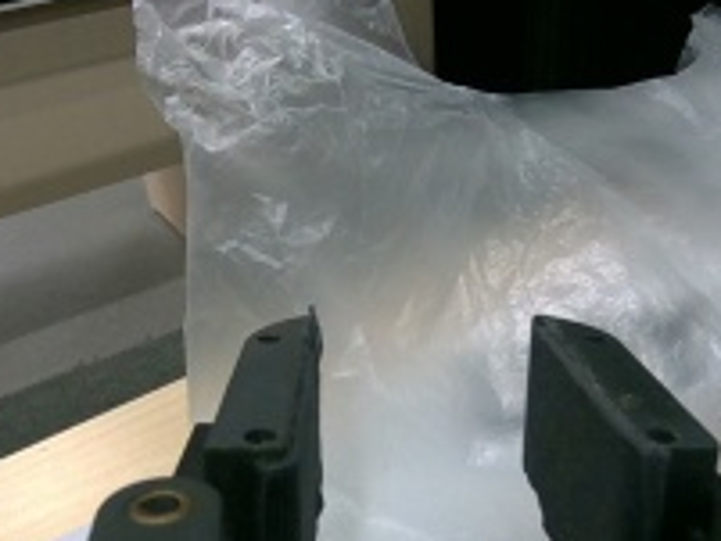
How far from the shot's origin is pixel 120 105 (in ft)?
5.023

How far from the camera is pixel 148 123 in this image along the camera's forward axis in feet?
5.187

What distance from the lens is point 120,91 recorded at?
1519mm

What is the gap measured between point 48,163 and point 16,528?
1248mm

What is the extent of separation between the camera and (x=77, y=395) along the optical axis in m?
1.557

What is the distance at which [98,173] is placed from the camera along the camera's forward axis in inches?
61.67

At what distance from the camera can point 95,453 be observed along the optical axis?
0.413 metres

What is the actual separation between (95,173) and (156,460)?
49.84 inches

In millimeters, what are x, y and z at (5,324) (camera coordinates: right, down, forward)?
(-832, 128, 1818)

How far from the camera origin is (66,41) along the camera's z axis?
141.9cm

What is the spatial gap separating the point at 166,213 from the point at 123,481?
1.825 m

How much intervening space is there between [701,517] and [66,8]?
1.508 m

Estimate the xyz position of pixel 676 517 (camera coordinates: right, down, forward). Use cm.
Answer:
(3.1, 2.4, 7.5)

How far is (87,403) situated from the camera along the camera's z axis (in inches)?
60.55

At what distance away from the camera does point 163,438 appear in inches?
16.42

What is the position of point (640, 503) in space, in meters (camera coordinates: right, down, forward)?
(0.028, 0.023, 0.075)
